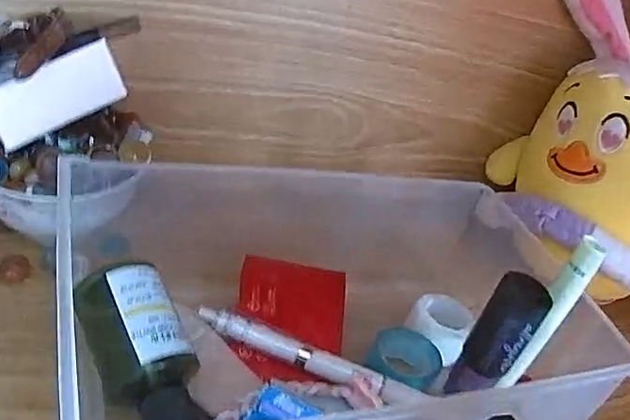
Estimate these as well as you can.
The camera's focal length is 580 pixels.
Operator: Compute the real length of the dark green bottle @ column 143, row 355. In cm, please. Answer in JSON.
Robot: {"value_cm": 5.5}
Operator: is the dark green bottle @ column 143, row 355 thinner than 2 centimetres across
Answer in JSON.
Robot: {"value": false}
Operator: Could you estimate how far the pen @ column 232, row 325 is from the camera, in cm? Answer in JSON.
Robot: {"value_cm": 27.1}
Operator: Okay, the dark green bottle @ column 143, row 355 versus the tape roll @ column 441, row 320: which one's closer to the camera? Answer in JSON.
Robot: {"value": "dark green bottle"}
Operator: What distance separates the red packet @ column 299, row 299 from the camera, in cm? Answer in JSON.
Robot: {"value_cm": 29.5}
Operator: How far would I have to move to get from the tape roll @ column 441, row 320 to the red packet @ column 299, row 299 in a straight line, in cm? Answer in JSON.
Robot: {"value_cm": 8.4}
